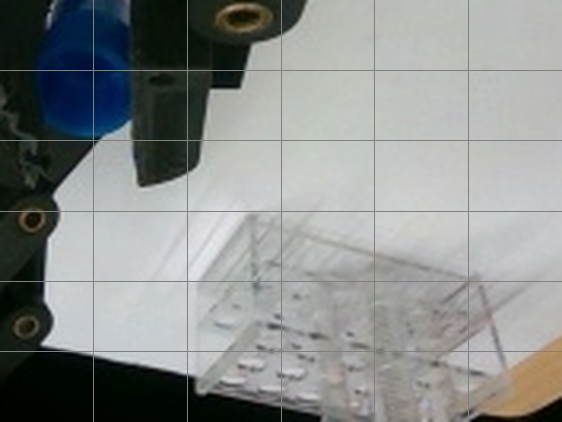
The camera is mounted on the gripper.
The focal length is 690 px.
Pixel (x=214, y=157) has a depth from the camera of 356 millimetres.
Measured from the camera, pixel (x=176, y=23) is 74 millimetres away.
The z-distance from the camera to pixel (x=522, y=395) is 628 millimetres.
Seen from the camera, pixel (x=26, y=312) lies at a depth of 130 millimetres.
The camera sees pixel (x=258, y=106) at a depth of 331 millimetres.
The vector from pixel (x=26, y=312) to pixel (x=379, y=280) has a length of 322 millimetres.
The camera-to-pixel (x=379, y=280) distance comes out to 434 millimetres.
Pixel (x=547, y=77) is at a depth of 330 millimetres.
